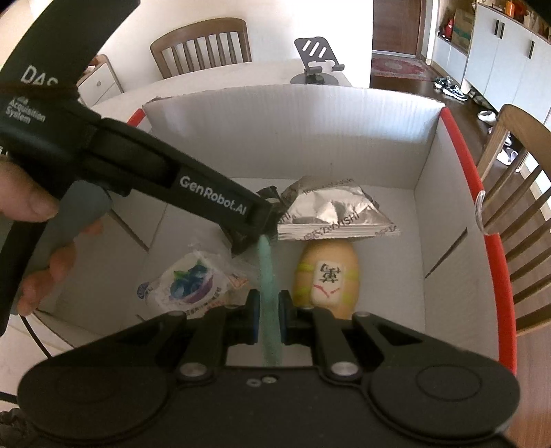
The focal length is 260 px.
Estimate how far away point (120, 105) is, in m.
0.48
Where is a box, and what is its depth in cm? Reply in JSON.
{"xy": [400, 145], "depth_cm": 19.7}
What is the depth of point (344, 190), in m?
0.19
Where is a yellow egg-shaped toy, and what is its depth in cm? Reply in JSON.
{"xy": [328, 270], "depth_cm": 16.0}
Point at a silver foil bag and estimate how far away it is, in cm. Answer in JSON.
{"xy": [324, 209], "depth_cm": 18.0}
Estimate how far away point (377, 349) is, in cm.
6.3
